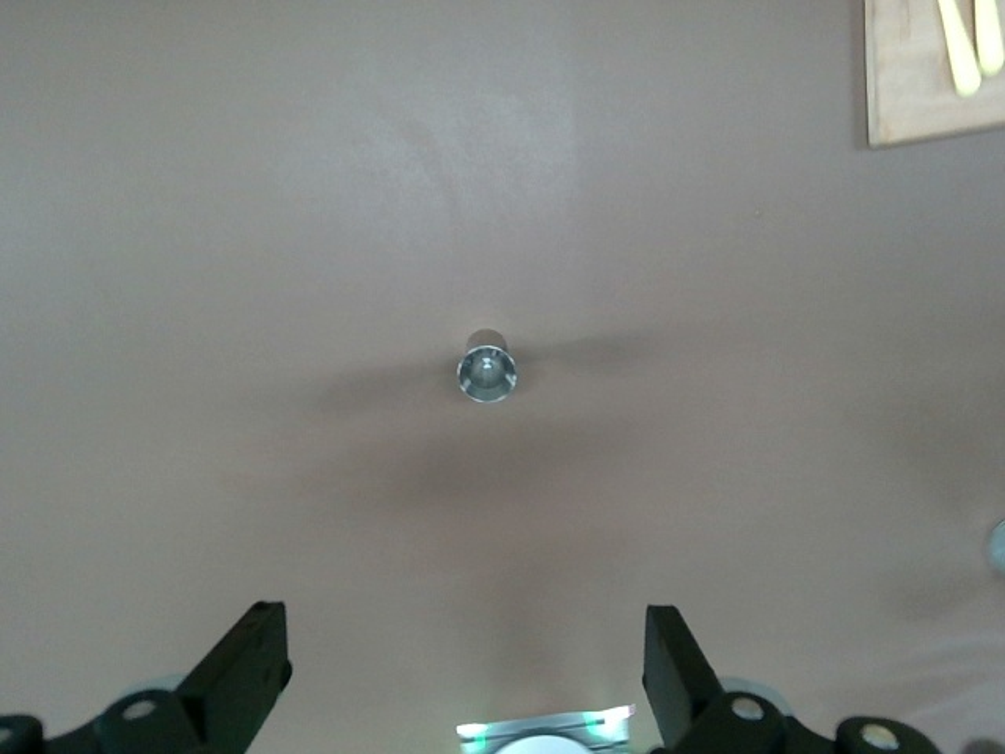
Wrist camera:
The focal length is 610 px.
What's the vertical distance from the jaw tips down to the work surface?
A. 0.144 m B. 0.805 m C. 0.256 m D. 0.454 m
D
